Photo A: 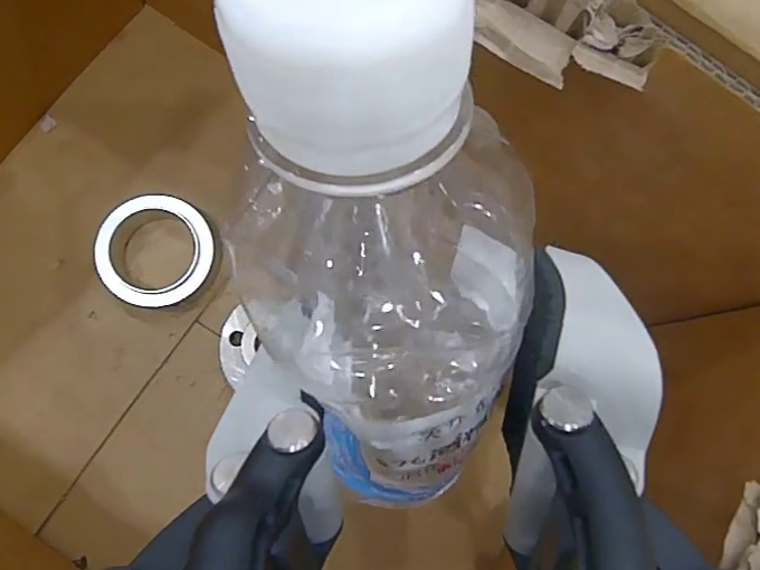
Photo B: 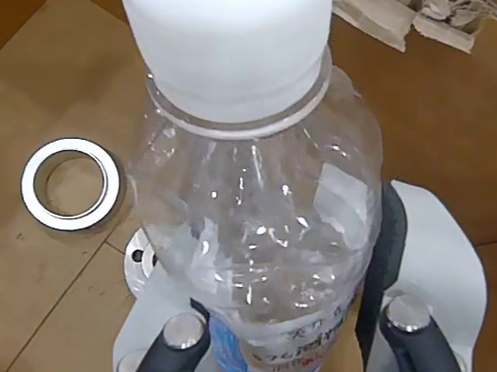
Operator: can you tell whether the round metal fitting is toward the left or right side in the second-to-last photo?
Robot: left
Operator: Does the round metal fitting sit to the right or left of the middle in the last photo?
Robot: left
